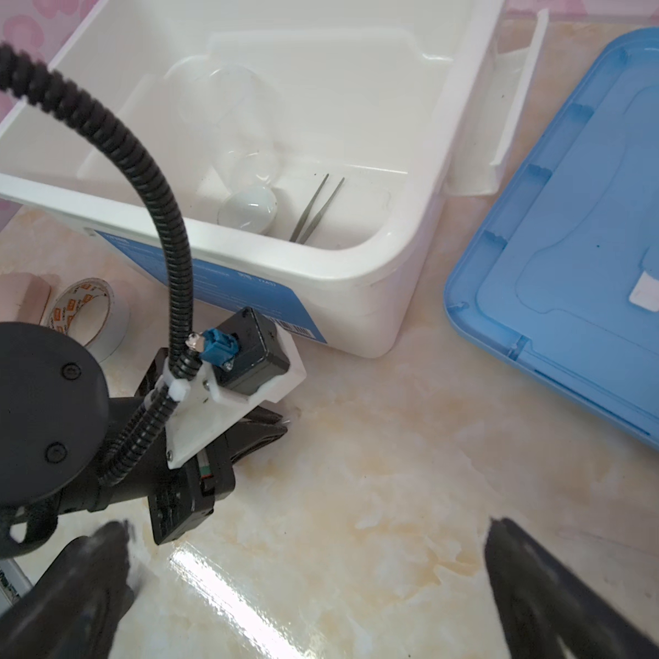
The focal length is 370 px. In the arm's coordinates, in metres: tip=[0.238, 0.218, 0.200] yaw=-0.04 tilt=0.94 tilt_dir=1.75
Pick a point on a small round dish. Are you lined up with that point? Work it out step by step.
Small round dish: at (246, 207)
Where the gripper would land if lowered vertically: (380, 526)
Error right in the image ~ -0.111 m
Error up in the image ~ 0.284 m
Image right, in the arm's axes = (cos(yaw), sin(yaw)) = (cos(-0.04), sin(-0.04)) = (0.999, -0.040)
Image up, in the arm's axes = (-sin(yaw), cos(yaw)) = (0.040, 0.999)
Move = error right * image right + error up * image up = -0.111 * (0.999, -0.040) + 0.284 * (0.040, 0.999) = (-0.100, 0.288) m
Target = tip + move = (0.238, 0.218) + (-0.100, 0.288) = (0.138, 0.506) m
Distance to move = sqrt((-0.100)**2 + 0.288**2) = 0.305 m
Lined up (within 0.02 m)? 0.305 >= 0.02, so no
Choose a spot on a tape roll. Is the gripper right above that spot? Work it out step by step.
Tape roll: at (87, 311)
Where the gripper would land if lowered vertically: (380, 526)
Error right in the image ~ -0.315 m
Error up in the image ~ 0.210 m
Image right, in the arm's axes = (cos(yaw), sin(yaw)) = (cos(-0.04), sin(-0.04)) = (0.999, -0.040)
Image up, in the arm's axes = (-sin(yaw), cos(yaw)) = (0.040, 0.999)
Move = error right * image right + error up * image up = -0.315 * (0.999, -0.040) + 0.210 * (0.040, 0.999) = (-0.306, 0.222) m
Target = tip + move = (0.238, 0.218) + (-0.306, 0.222) = (-0.068, 0.440) m
Distance to move = sqrt((-0.306)**2 + 0.222**2) = 0.378 m
Lined up (within 0.02 m)? 0.378 >= 0.02, so no
